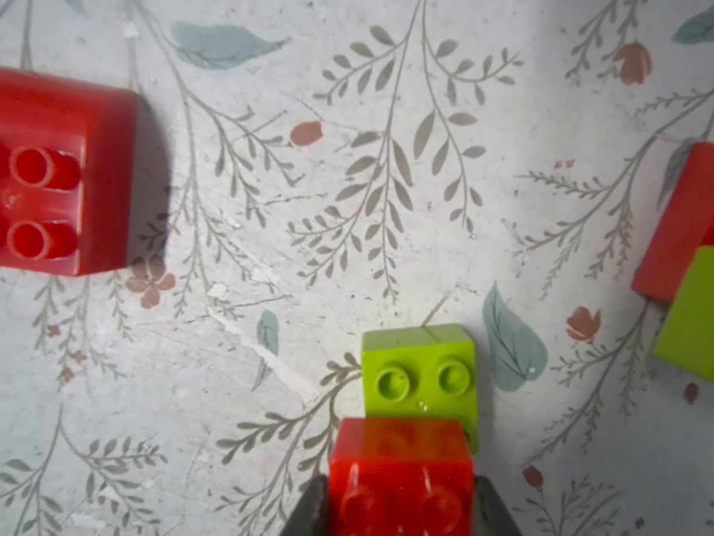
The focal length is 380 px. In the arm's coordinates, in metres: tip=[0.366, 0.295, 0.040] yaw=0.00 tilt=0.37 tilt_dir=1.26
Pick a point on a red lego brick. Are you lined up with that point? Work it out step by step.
Red lego brick: at (32, 151)
Going straight down, the gripper lands at: (406, 499)
Offset right in the picture ≈ -0.087 m
Offset up in the picture ≈ 0.078 m
Picture right, in the arm's axes = (cos(yaw), sin(yaw)) = (cos(0.00), sin(0.00)) = (1.000, 0.000)
Picture up, in the arm's axes = (-sin(yaw), cos(yaw)) = (0.000, 1.000)
Move = offset right × picture right + offset up × picture up = -0.087 × (1.000, 0.000) + 0.078 × (0.000, 1.000) = (-0.087, 0.078) m
Target = tip + move = (0.366, 0.295) + (-0.087, 0.078) = (0.279, 0.373) m
Distance to move = √((-0.087)² + 0.078²) = 0.117 m
Lined up (within 0.02 m)? 0.117 ≥ 0.02, so no
